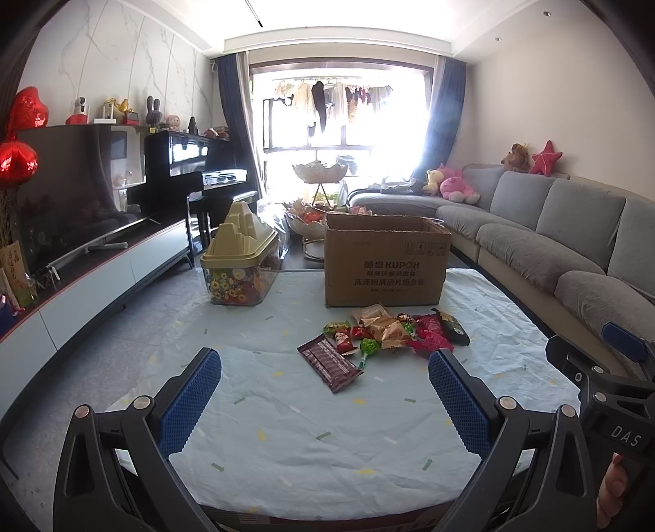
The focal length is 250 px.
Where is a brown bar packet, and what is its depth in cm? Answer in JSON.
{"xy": [330, 362], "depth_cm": 32.2}
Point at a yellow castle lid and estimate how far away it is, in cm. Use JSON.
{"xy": [240, 262], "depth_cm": 43.8}
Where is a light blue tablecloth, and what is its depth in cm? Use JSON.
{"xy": [287, 442], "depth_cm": 22.0}
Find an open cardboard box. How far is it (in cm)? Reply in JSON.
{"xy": [387, 266], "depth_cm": 43.5}
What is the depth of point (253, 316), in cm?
44.5
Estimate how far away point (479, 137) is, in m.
2.22
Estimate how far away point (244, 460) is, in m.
0.19
